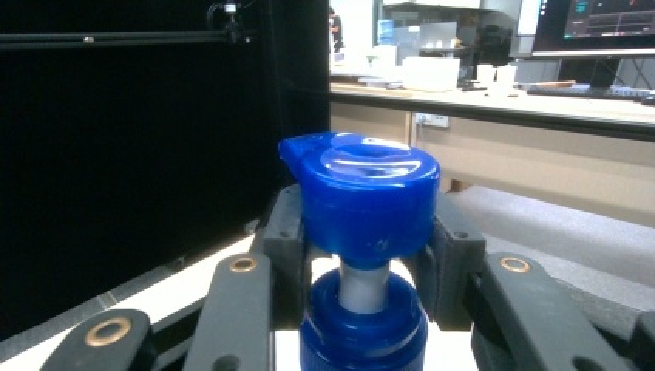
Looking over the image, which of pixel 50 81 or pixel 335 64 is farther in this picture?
pixel 335 64

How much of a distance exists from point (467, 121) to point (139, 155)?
4.307ft

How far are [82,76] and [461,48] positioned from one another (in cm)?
430.5

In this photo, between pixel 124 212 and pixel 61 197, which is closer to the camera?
pixel 61 197

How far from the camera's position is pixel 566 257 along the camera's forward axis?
1491 millimetres

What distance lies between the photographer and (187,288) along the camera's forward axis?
1.874ft

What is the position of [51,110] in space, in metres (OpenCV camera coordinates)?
(-0.830, -0.225, 1.005)

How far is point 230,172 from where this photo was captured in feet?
4.89

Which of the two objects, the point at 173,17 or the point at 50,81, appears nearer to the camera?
the point at 50,81

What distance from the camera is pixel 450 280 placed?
0.08 meters

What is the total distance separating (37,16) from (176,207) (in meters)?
0.73

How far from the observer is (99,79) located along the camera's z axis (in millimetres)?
1070

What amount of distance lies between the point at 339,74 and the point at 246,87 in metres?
0.65

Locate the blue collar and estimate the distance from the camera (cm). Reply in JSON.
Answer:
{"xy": [363, 328], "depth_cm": 8.5}

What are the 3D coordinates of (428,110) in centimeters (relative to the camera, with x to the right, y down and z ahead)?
(33.1, -24.3, 109.2)

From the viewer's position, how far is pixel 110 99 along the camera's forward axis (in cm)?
110.2

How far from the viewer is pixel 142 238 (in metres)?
1.29

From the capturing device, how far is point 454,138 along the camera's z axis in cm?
151.2
